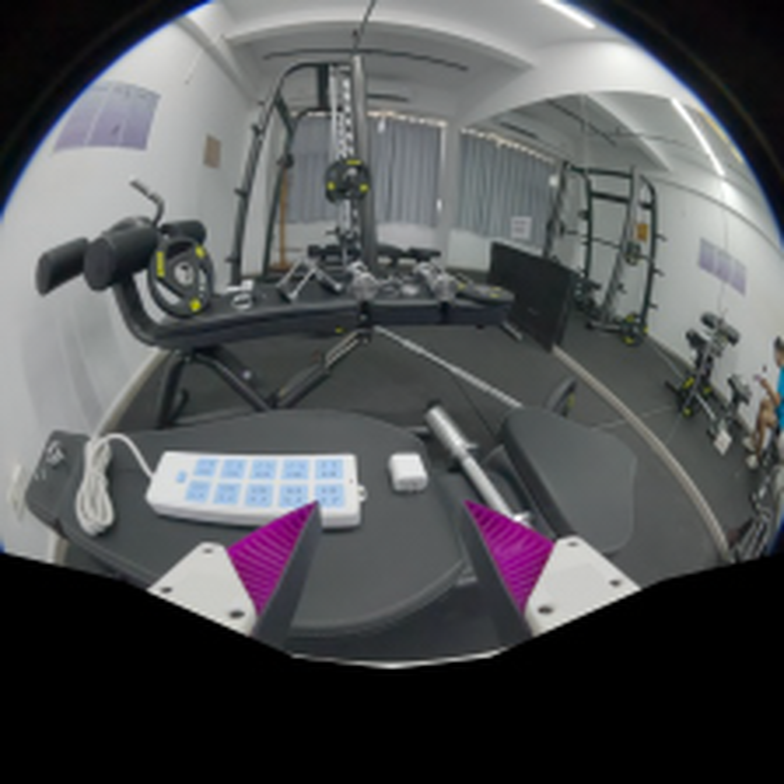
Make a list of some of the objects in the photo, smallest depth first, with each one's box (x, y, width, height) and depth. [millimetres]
white power strip: [147, 452, 217, 76], 334 mm
white power adapter: [388, 452, 39, 42], 398 mm
black weight plate: [147, 238, 67, 80], 689 mm
squat rack: [542, 161, 123, 185], 3003 mm
gray curtain: [287, 116, 154, 112], 3405 mm
gray curtain: [458, 133, 98, 112], 3797 mm

